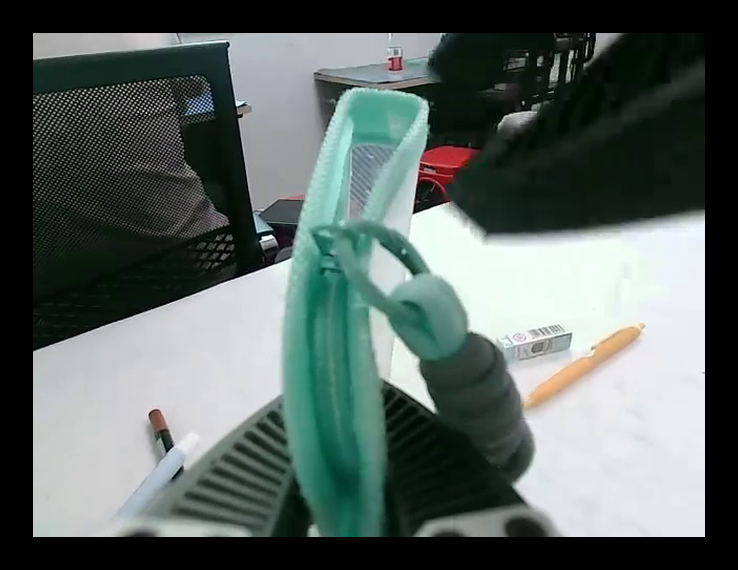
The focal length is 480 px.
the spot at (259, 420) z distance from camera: 10.2 cm
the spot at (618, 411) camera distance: 36.5 cm
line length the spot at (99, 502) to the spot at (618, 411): 36.3 cm
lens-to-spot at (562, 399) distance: 37.8 cm
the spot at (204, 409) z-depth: 34.5 cm
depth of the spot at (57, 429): 33.6 cm
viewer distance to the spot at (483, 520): 7.5 cm
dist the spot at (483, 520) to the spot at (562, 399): 34.0 cm
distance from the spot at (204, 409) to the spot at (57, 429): 10.2 cm
